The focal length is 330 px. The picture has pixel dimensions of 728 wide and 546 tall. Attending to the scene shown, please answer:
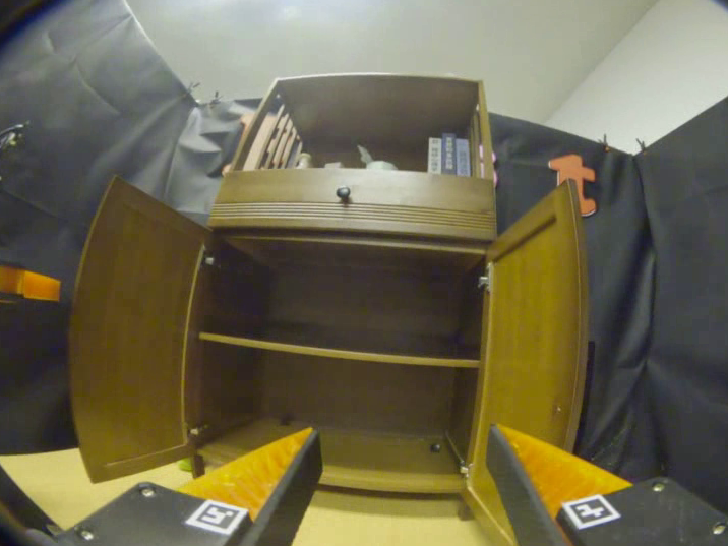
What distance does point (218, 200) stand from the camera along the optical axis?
0.599 meters

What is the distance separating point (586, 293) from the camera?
0.241m

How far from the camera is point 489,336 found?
1.609 ft

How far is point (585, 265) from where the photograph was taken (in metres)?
0.248

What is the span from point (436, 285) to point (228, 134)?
0.905 metres

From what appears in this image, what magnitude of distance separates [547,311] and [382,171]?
431 millimetres

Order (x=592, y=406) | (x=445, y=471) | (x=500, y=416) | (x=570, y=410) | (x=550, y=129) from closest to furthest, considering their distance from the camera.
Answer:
(x=570, y=410) → (x=500, y=416) → (x=445, y=471) → (x=592, y=406) → (x=550, y=129)

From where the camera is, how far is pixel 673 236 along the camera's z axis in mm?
700

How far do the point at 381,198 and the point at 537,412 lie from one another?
0.463 meters

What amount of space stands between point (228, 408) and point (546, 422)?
2.174ft

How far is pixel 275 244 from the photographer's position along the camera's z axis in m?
0.633

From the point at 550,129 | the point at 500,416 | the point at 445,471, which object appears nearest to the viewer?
the point at 500,416

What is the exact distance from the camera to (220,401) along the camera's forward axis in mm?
618

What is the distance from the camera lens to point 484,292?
21.16 inches

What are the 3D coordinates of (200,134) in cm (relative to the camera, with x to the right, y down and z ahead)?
(-59.6, -56.8, 96.9)

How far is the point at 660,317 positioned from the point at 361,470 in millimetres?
1009

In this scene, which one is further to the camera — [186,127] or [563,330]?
[186,127]

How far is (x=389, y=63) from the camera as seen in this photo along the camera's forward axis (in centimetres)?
175.1

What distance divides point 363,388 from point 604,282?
2.695 ft

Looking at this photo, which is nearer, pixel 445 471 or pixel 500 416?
pixel 500 416

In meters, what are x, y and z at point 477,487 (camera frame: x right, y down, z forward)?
(0.173, 0.391, 0.393)

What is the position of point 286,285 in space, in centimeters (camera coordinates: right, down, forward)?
(-20.7, 3.4, 84.6)

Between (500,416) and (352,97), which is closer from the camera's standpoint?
(500,416)
